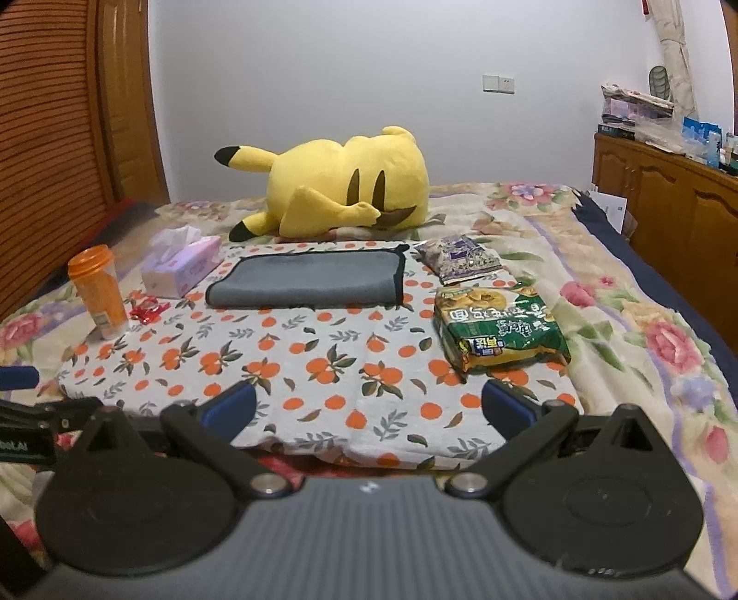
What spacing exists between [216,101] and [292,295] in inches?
69.41

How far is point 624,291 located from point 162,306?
2.712 feet

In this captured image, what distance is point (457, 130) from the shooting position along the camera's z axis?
1.600m

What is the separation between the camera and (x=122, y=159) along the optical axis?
54.71 inches

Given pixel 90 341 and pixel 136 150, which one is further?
pixel 136 150

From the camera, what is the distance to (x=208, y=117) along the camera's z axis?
1.632 m

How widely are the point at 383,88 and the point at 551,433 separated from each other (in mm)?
1839

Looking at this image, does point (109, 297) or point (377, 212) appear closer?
point (109, 297)

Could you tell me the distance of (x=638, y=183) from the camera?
45.51 inches

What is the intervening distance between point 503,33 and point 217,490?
2021 millimetres

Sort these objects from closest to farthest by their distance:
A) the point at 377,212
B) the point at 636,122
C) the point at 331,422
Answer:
the point at 331,422 < the point at 377,212 < the point at 636,122

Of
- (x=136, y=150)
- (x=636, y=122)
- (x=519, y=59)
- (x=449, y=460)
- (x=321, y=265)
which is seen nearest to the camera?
(x=449, y=460)

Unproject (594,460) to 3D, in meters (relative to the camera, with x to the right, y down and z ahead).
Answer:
(0.046, 0.033, 0.054)

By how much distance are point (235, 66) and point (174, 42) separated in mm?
510

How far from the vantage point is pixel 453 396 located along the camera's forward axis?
327 millimetres

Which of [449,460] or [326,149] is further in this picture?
[326,149]

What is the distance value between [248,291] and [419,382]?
0.967ft

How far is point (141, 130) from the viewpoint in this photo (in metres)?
1.492

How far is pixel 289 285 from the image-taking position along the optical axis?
19.91 inches

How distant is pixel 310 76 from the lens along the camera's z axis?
1501 mm

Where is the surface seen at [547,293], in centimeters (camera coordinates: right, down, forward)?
(28.8, -1.3, 50.5)

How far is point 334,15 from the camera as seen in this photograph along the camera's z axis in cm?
130.6

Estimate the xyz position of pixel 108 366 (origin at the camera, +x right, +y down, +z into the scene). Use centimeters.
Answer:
(-37.3, 9.2, 37.4)
